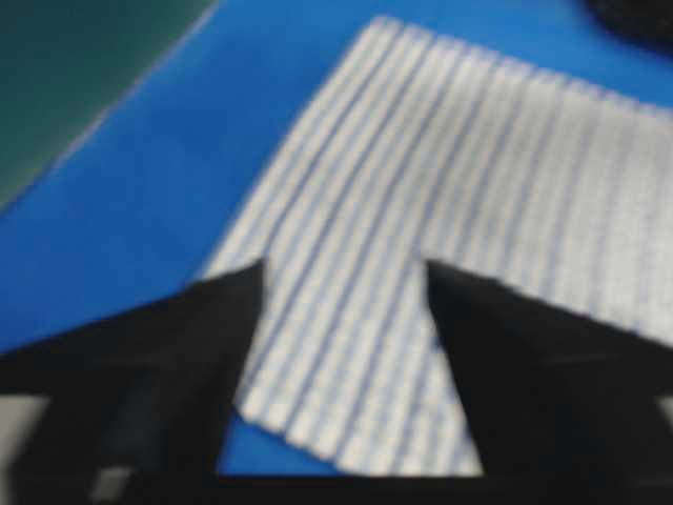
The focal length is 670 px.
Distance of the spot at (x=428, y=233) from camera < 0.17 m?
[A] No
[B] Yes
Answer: A
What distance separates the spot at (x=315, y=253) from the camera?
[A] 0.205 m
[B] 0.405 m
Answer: B
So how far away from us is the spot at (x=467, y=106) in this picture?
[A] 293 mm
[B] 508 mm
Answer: B
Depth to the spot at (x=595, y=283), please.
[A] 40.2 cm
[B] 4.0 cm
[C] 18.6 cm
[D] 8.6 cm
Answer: A
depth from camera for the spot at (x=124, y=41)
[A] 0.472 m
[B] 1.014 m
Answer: A
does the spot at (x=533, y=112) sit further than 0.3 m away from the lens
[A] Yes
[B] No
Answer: A
